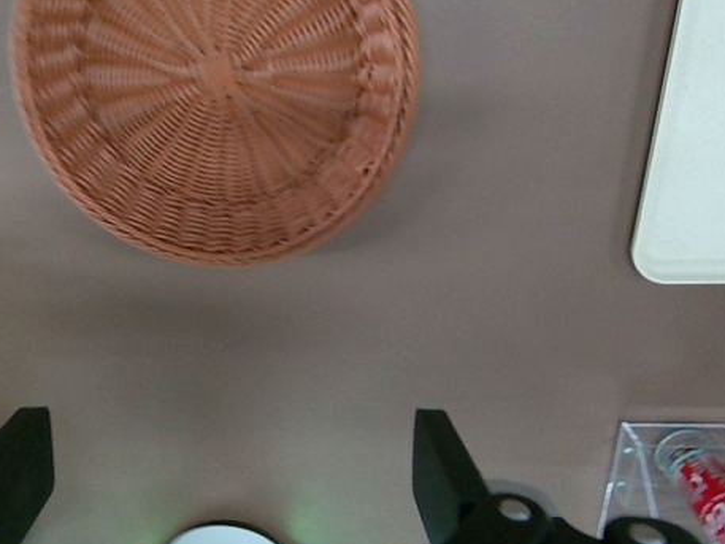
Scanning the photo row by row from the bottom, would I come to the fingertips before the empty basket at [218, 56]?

yes

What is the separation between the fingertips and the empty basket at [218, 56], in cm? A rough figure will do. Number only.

36

